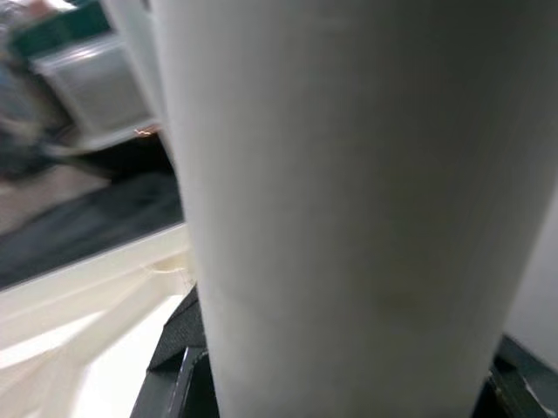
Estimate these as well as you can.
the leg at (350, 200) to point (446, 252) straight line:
1.6 cm
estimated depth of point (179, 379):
6.3 cm
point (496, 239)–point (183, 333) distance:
5.9 cm
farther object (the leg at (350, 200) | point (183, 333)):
point (183, 333)
